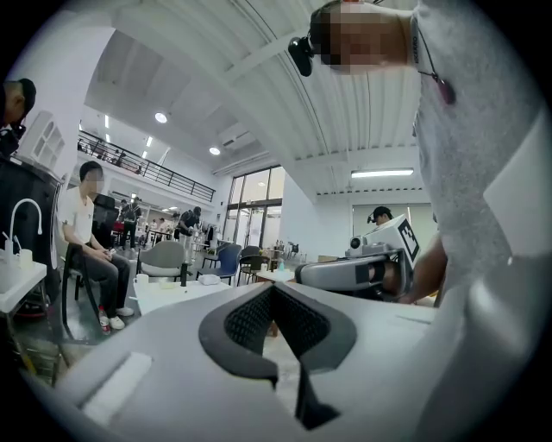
Which sits further from the lens, the point at (246, 215) or the table @ (177, 295)?
point at (246, 215)
How far from the point at (222, 179) is the table @ (177, 295) in meters?
7.02
Say whether the point at (369, 131) sits closer to the lens than the point at (222, 179) does.
yes
Estimate how far from the lens the point at (196, 173) is. Give it in meters.
5.79
Could you estimate how far the point at (312, 222) is from the camera in meters?
3.90
Measure the straight-line distance from the point at (369, 131) to the point at (314, 242). Give it in meters.
3.05
